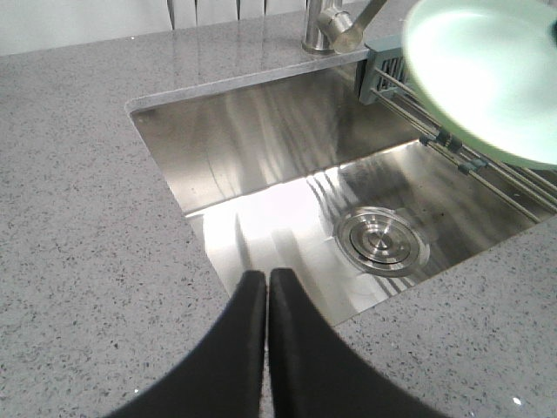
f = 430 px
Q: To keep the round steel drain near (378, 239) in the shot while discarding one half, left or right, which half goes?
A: Left.
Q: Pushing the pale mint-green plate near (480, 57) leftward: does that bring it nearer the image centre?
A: Yes.
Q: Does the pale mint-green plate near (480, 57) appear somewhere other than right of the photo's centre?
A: No.
